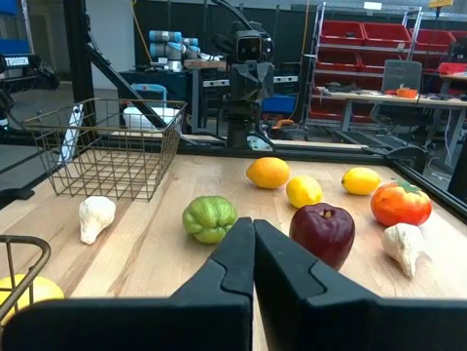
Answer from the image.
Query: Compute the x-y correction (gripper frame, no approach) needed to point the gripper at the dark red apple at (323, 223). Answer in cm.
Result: 9.2 centimeters right, 10.6 centimeters down
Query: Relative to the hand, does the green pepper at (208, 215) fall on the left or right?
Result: left
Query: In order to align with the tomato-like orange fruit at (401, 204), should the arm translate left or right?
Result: right
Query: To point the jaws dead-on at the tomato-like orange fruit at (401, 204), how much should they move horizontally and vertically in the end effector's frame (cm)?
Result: 24.2 centimeters right, 13.9 centimeters down
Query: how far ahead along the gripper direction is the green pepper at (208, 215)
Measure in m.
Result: 0.250 meters
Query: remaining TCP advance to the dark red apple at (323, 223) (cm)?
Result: 19.7 centimeters
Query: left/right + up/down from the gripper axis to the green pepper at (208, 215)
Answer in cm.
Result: 3.2 centimeters left, 12.5 centimeters down
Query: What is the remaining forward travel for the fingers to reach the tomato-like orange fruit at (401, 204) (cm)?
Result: 31.3 centimeters
